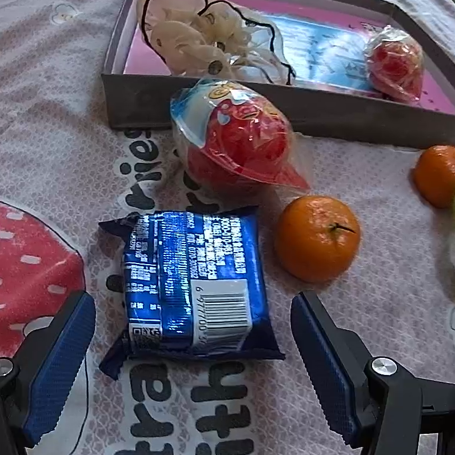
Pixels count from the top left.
> Plotting raw top-origin pixel (x, y) centers on a standard y-up chart, which point sits nearer the chart's bottom, the red wrapped ball or the blue snack packet at [193, 283]?
(A) the blue snack packet
(B) the red wrapped ball
(B)
> Taking image rows numbered from the bottom, is the row of the blue snack packet at [193, 283] minus the row of the red wrapped ball positive or negative?
(A) positive
(B) negative
(B)
